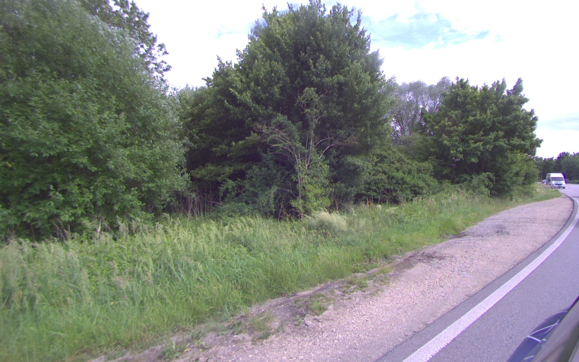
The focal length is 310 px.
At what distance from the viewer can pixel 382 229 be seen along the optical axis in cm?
923

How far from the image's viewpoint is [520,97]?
23.9 metres

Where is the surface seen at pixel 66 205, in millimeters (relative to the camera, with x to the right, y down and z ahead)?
(-4761, 494, 6642)

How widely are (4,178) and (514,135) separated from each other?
2894 centimetres

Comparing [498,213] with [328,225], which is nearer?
[328,225]

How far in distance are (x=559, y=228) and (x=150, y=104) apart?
1388cm

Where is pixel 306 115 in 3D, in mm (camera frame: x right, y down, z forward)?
(651, -2475, 12300)

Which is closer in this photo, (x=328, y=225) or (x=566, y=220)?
(x=328, y=225)

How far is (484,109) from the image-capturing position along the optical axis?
86.2 feet

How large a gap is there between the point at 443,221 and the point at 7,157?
1299 cm

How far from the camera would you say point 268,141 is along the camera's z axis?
12.8 meters

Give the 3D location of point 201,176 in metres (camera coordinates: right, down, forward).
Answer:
(-4.17, -0.21, 14.87)

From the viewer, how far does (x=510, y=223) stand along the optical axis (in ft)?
41.7

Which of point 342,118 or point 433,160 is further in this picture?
point 433,160

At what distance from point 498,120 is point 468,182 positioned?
5025 mm

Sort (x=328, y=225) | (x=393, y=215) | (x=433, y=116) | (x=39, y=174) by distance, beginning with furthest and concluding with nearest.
(x=433, y=116) > (x=393, y=215) > (x=328, y=225) > (x=39, y=174)

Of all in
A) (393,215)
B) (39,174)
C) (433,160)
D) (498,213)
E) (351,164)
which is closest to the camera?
(39,174)

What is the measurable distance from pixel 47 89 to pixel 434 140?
88.5 feet

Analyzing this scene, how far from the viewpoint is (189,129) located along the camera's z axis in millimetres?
15605

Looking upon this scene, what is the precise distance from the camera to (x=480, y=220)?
14.4 m

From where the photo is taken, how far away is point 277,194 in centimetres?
1348

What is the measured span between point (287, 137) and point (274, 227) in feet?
14.3

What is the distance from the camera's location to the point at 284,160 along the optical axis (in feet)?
41.8
